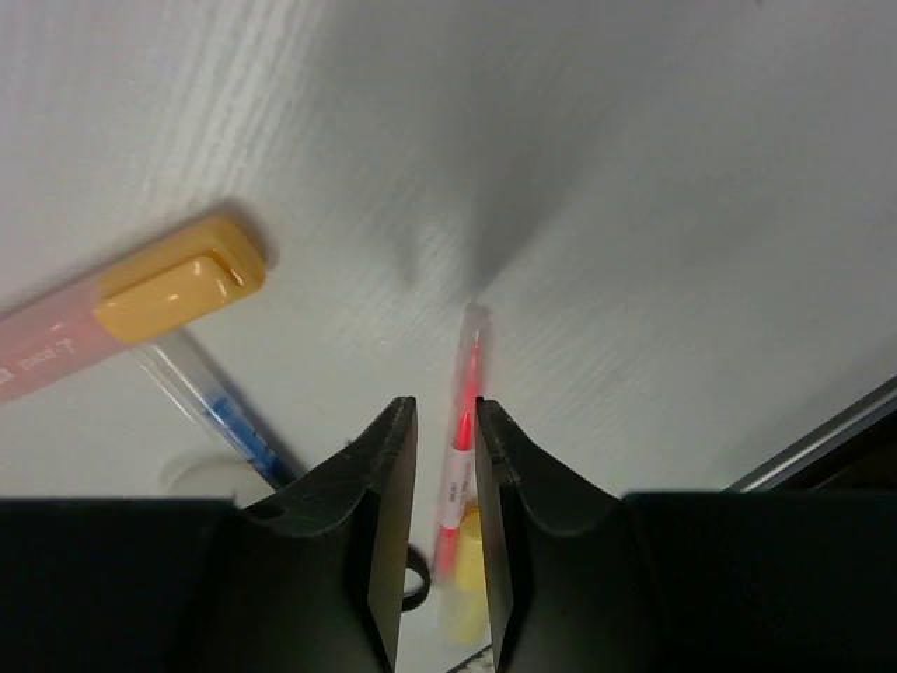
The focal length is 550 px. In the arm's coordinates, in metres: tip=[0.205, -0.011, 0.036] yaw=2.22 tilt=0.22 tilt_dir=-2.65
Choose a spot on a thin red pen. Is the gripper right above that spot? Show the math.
Thin red pen: pixel (470, 365)
Spot straight below the gripper: (441, 331)
Gap right in the image ≈ 0.010 m
Gap up in the image ≈ -0.015 m
Image right, in the arm's axes = (cos(yaw), sin(yaw)) = (cos(2.22), sin(2.22)) = (-0.605, 0.797)
Image up, in the arm's axes = (-sin(yaw), cos(yaw)) = (-0.797, -0.605)
Move = gap right × image right + gap up × image up = 0.010 × (-0.605, 0.797) + (-0.015) × (-0.797, -0.605) = (0.006, 0.017) m
Target = tip + move = (0.205, -0.011) + (0.006, 0.017) = (0.211, 0.006) m
Distance to move = √(0.006² + 0.017²) = 0.018 m
Lined up (within 0.02 m)? 0.018 < 0.02, so yes
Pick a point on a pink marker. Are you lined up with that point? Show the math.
Pink marker: pixel (44, 358)
Spot straight below the gripper: (441, 331)
Gap right in the image ≈ -0.120 m
Gap up in the image ≈ 0.002 m
Image right, in the arm's axes = (cos(yaw), sin(yaw)) = (cos(2.22), sin(2.22)) = (-0.605, 0.797)
Image up, in the arm's axes = (-sin(yaw), cos(yaw)) = (-0.797, -0.605)
Move = gap right × image right + gap up × image up = -0.120 × (-0.605, 0.797) + 0.002 × (-0.797, -0.605) = (0.071, -0.097) m
Target = tip + move = (0.205, -0.011) + (0.071, -0.097) = (0.276, -0.108) m
Distance to move = √(0.071² + (-0.097)²) = 0.120 m
Lined up (within 0.02 m)? 0.120 ≥ 0.02, so no
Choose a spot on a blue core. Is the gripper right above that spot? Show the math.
Blue core: pixel (210, 401)
Spot straight below the gripper: (441, 331)
Gap right in the image ≈ -0.079 m
Gap up in the image ≈ -0.025 m
Image right, in the arm's axes = (cos(yaw), sin(yaw)) = (cos(2.22), sin(2.22)) = (-0.605, 0.797)
Image up, in the arm's axes = (-sin(yaw), cos(yaw)) = (-0.797, -0.605)
Move = gap right × image right + gap up × image up = -0.079 × (-0.605, 0.797) + (-0.025) × (-0.797, -0.605) = (0.068, -0.048) m
Target = tip + move = (0.205, -0.011) + (0.068, -0.048) = (0.273, -0.059) m
Distance to move = √(0.068² + (-0.048)²) = 0.083 m
Lined up (within 0.02 m)? 0.083 ≥ 0.02, so no
